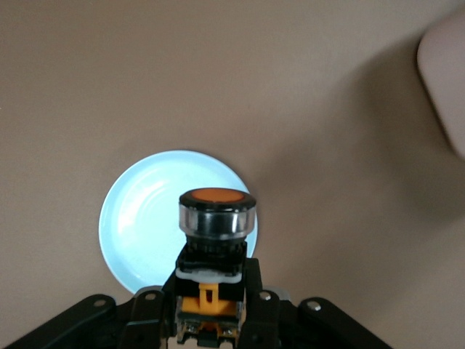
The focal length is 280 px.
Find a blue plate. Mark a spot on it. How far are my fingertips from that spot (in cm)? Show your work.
Where the fingertips would meet: at (217, 284), depth ~ 16.4 cm
Blue plate: at (142, 240), depth ~ 33.7 cm
Forward = object depth - fingertip depth = 33.7 - 16.4 = 17.3 cm
Right of the fingertips ~ -10.0 cm
Down from the fingertips ~ 1.3 cm
Straight-line distance = sqrt(forward**2 + right**2 + down**2) = sqrt(17.3**2 + (-10.0)**2 + 1.3**2) = 20.0 cm
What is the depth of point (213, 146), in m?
0.35
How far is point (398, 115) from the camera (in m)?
0.38
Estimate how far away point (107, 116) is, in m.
0.34
